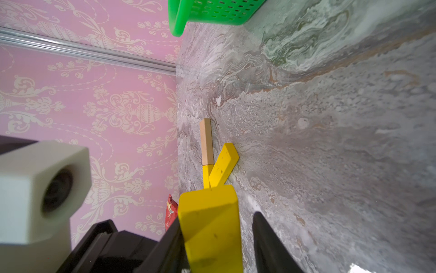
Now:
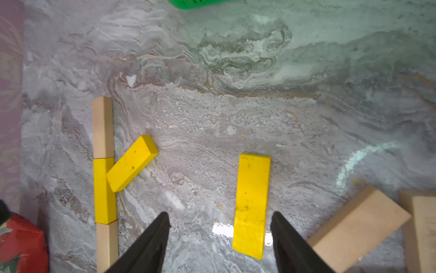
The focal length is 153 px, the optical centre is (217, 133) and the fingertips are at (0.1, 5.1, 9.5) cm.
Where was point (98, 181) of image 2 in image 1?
[205, 183]
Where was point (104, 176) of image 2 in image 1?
[208, 179]
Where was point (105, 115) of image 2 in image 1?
[205, 132]
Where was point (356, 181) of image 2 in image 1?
out of view
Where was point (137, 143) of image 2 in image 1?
[222, 150]
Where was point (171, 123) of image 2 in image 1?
[246, 129]
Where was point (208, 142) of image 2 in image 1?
[279, 142]
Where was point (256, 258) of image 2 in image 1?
out of view
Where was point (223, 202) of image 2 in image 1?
[304, 216]
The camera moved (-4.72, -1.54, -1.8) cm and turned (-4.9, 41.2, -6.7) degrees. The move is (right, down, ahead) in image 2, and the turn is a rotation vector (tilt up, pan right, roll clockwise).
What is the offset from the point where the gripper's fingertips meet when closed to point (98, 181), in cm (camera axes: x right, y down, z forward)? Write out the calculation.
Match in image 1: (205, 183)
Lens distortion: small
With the camera's turn undone = (205, 183) rotated by (4.9, -41.2, 6.7) degrees = (54, 176)
Disparity in x = 54 - 98 = -44 px
Pixels from centre = 54 - 217 = -163 px
Depth = (focal length · move right - pixels from centre · move ahead) / disparity = (153 · (-4.72) - (-163) · (-1.8)) / (-44) = (-722.16 - 293.4) / (-44) = -1015.56 / (-44) = 23.1 cm
Right of the camera ≈ -18.0 cm
Down from the camera ≈ 6.8 cm
Offset = (right, down, depth) - fingertips = (-18.0, 6.8, 23.1) - (0.1, 5.1, 9.5) = (-18.1, 1.7, 13.6) cm
Would the fingertips close on that exact spot? no
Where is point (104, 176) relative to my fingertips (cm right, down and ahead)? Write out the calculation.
Match in image 1: (208, 179)
Lens distortion: small
With the camera's turn undone = (208, 179) rotated by (4.9, -41.2, 6.7) degrees = (61, 170)
Disparity in x = 61 - 104 = -43 px
Pixels from centre = 61 - 217 = -156 px
Depth = (focal length · move right - pixels from centre · move ahead) / disparity = (153 · (-4.72) - (-156) · (-1.8)) / (-43) = (-722.16 - 280.8) / (-43) = -1002.96 / (-43) = 23.3 cm
Right of the camera ≈ -17.2 cm
Down from the camera ≈ 6.1 cm
Offset = (right, down, depth) - fingertips = (-17.2, 6.1, 23.3) - (0.1, 5.1, 9.5) = (-17.3, 1.0, 13.8) cm
Would the fingertips close on that exact spot? no
